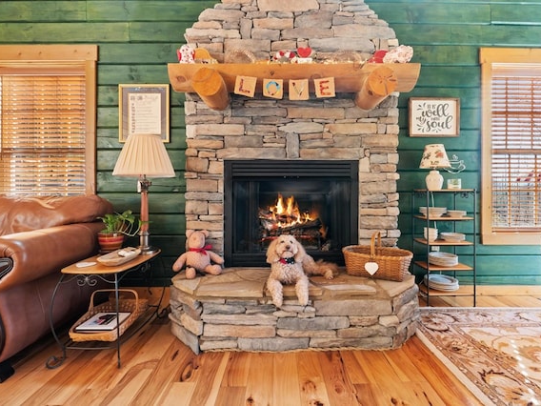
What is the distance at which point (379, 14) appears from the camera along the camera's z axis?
8.29ft

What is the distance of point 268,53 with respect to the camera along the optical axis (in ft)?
7.28

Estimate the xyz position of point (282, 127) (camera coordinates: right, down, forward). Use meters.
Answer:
(0.09, -0.57, 2.22)

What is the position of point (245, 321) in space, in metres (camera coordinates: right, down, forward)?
(-0.15, 0.69, 1.72)

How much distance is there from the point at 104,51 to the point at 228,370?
266 centimetres

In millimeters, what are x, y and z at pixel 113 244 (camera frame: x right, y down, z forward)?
(-1036, 274, 1975)

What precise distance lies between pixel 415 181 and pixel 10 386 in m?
2.97

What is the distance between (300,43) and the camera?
222 centimetres

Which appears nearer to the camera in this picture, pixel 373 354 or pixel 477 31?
pixel 373 354

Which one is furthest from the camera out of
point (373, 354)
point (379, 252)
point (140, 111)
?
point (140, 111)

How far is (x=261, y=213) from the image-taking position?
237 centimetres

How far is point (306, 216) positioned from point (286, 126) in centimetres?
74

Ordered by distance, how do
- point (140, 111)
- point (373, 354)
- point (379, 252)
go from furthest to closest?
1. point (140, 111)
2. point (379, 252)
3. point (373, 354)

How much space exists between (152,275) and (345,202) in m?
1.74

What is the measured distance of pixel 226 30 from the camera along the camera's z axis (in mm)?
2214

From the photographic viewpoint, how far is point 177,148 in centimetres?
255

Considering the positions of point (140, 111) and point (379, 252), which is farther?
point (140, 111)

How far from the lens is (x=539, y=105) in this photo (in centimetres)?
266

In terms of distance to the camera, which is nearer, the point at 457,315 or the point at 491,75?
the point at 457,315

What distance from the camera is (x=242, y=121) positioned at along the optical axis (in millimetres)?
2223

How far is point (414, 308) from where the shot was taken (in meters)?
1.89

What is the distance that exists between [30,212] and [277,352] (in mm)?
1907

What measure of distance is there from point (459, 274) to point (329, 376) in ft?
5.84
